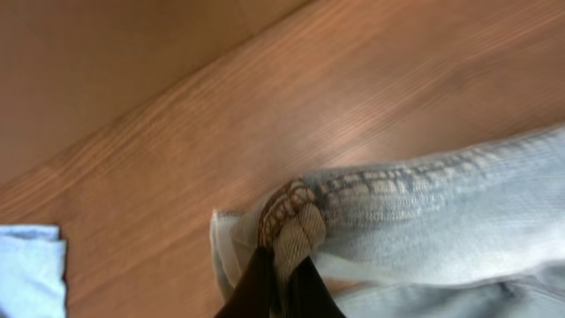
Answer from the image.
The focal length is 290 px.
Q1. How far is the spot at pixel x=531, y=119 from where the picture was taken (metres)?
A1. About 0.285 metres

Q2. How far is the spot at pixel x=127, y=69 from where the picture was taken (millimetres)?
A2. About 273 millimetres

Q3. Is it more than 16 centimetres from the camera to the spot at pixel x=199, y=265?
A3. Yes

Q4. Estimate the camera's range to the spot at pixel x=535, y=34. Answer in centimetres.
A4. About 29.6 centimetres

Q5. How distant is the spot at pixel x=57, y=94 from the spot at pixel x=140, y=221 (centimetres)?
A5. About 15.0 centimetres

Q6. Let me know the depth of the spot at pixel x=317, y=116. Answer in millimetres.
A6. About 314 millimetres

